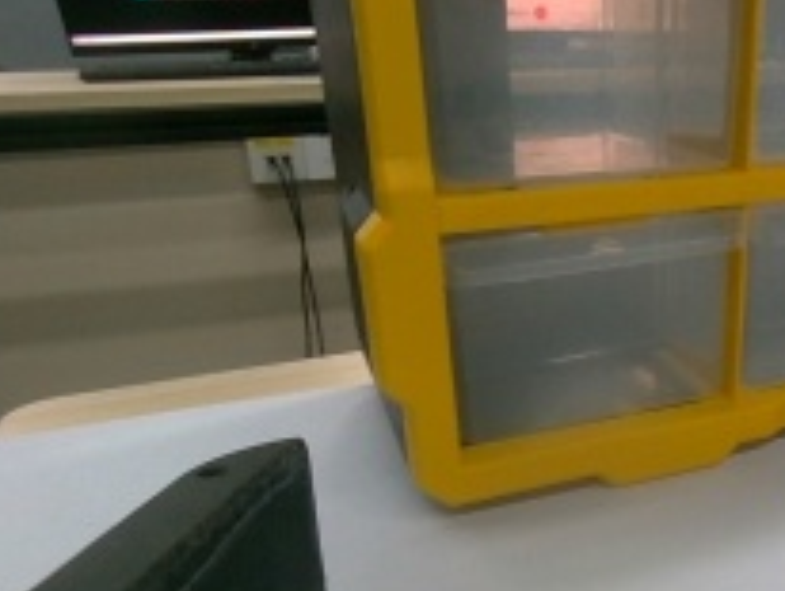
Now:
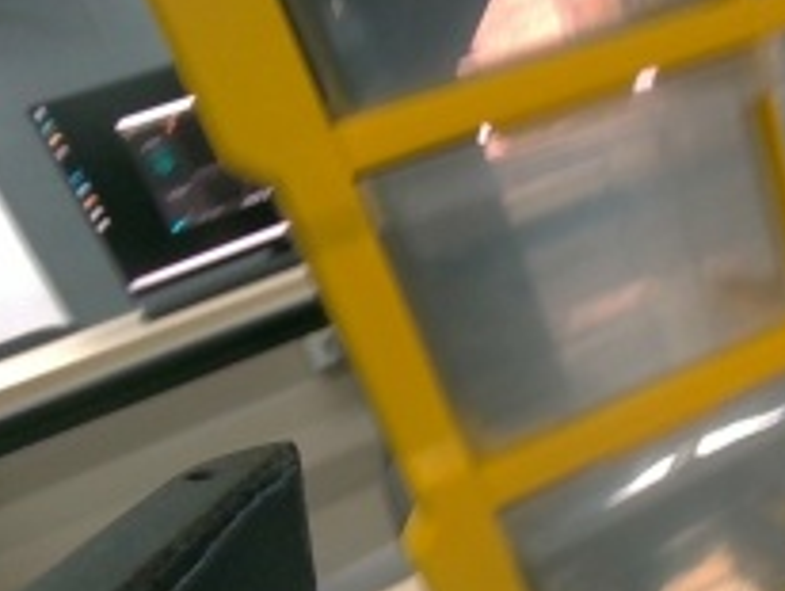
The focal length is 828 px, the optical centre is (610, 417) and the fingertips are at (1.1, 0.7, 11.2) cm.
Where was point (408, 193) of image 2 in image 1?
out of view
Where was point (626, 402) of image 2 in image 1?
[571, 187]
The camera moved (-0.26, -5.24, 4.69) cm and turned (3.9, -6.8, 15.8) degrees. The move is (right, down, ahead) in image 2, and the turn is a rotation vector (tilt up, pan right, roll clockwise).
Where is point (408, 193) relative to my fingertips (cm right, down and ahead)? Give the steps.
In image 1: out of view, so can't triangulate
Estimated depth ≈ 20.0 cm
Right of the camera = (x - centre x) × depth / focal length = (408 - 610) × 20.0 / 828 = -4.9 cm
Down from the camera = (y - centre y) × depth / focal length = (193 - 417) × 20.0 / 828 = -5.4 cm
From the fingertips = (right, down, depth) - fingertips = (-4.9, -5.4, 20.0) - (1.1, 0.7, 11.2) = (-6.0, -6.1, 8.8) cm
Between the fingers? no
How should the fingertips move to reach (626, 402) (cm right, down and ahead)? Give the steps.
In image 1: (571, 187)
Lens distortion: small
Corrected for the turn = (571, 187) rotated by (-3.9, 6.8, -15.8) degrees = (616, 252)
Shift in y = 252 - 402 = -150 px
Pixels from centre = 252 - 417 = -165 px
Depth = (focal length × move down - pixels from centre × move ahead) / shift = (828 × (-5.24) - (-165) × 4.69) / (-150) = (-4338.72 - (-773.85)) / (-150) = -3564.87 / (-150) = 23.8 cm
Right of the camera = (x - centre x) × depth / focal length = (626 - 610) × 23.8 / 828 = 0.5 cm
Down from the camera = (y - centre y) × depth / focal length = (402 - 417) × 23.8 / 828 = -0.4 cm
From the fingertips = (right, down, depth) - fingertips = (0.5, -0.4, 23.8) - (1.1, 0.7, 11.2) = (-0.6, -1.1, 12.6) cm
Between the fingers? no
